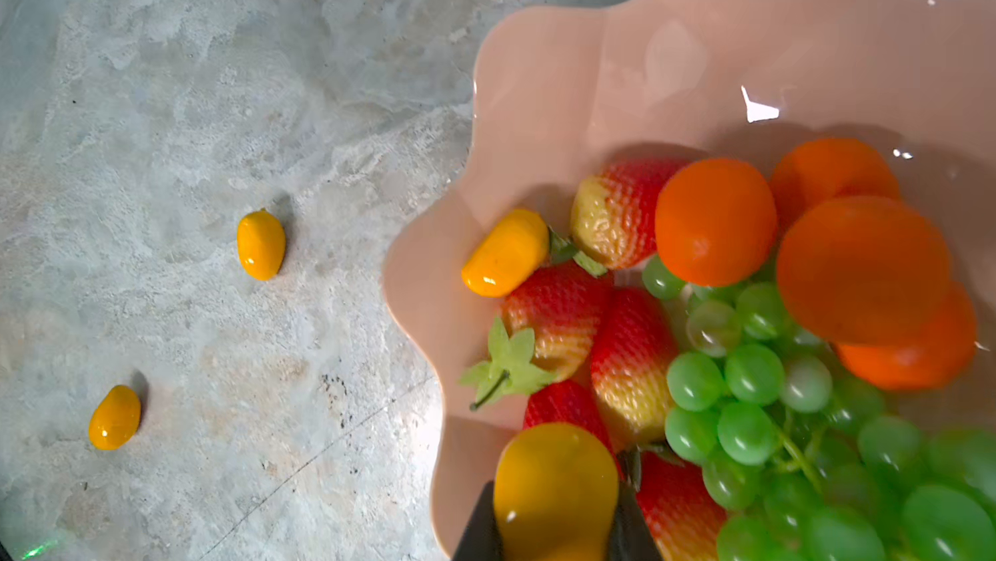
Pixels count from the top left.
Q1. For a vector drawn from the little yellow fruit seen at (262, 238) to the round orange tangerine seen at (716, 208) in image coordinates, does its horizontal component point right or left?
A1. right

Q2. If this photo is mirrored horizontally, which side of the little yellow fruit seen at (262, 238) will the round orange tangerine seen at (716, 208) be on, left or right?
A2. left

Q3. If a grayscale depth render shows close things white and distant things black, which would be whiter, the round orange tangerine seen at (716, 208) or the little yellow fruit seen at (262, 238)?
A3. the round orange tangerine

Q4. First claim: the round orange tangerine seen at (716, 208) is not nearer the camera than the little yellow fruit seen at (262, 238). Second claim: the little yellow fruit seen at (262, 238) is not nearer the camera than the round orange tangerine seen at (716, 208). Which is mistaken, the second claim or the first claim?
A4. the first claim

